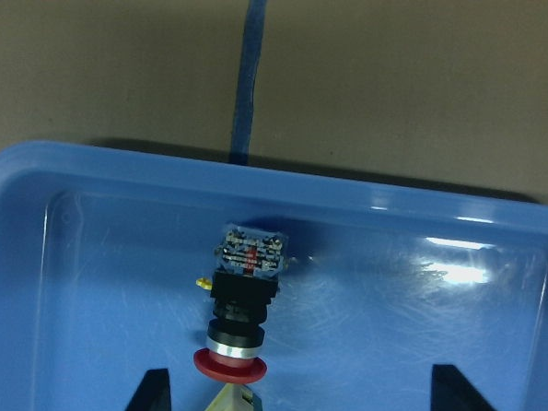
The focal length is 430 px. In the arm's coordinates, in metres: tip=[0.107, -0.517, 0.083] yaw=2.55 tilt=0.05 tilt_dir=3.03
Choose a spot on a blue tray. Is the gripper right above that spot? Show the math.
Blue tray: at (92, 241)
Where the gripper would land: (281, 311)
Gap right in the image ≈ -0.102 m
Gap up in the image ≈ 0.042 m
Image right, in the arm's axes = (cos(yaw), sin(yaw)) = (cos(2.55), sin(2.55)) = (-0.830, 0.558)
Image up, in the arm's axes = (-sin(yaw), cos(yaw)) = (-0.558, -0.830)
Move = gap right × image right + gap up × image up = -0.102 × (-0.830, 0.558) + 0.042 × (-0.558, -0.830) = (0.061, -0.092) m
Goal = tip + move = (0.107, -0.517) + (0.061, -0.092) = (0.168, -0.609) m
Length of the move = √(0.061² + (-0.092)²) = 0.110 m
Lined up (within 0.02 m)? 0.110 ≥ 0.02, so no
